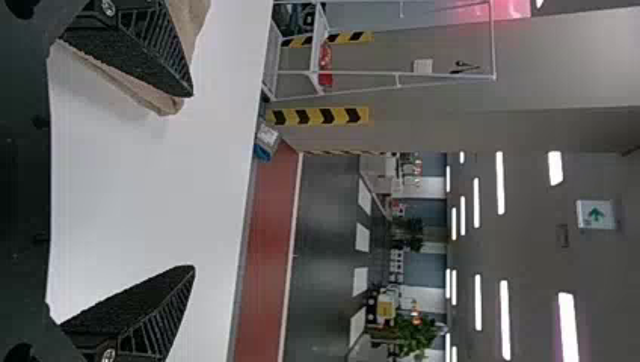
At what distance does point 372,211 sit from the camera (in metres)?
8.730

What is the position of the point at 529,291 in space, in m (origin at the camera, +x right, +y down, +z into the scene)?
(2.873, 1.583, 4.575)

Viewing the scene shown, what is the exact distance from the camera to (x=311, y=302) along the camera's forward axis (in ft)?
12.743

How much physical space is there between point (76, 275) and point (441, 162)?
12.462 metres

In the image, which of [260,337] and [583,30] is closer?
[583,30]

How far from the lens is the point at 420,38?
7.614 ft

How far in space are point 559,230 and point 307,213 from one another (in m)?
2.799

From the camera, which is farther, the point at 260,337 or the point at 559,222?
the point at 559,222

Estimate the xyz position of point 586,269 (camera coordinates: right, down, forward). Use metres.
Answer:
(2.479, 0.851, 3.078)

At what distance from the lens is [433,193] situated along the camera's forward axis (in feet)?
40.543

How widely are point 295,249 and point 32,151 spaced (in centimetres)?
333.5

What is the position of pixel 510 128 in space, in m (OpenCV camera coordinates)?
(1.316, -0.359, 2.305)

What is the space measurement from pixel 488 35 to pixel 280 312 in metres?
2.806

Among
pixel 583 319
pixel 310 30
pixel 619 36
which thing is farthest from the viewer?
pixel 583 319

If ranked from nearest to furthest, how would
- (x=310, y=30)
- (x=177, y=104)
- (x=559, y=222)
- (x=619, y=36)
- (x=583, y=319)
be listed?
(x=177, y=104)
(x=619, y=36)
(x=310, y=30)
(x=583, y=319)
(x=559, y=222)

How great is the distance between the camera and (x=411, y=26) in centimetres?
238.3

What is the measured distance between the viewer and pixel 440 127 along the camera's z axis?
238.0 centimetres

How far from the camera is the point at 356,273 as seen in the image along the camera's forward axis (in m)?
6.731

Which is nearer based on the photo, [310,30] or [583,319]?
[310,30]

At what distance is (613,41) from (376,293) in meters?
8.029

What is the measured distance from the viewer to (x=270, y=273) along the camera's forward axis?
111.71 inches

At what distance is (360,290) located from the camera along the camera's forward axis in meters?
7.177

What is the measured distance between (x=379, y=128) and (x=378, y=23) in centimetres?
78.7
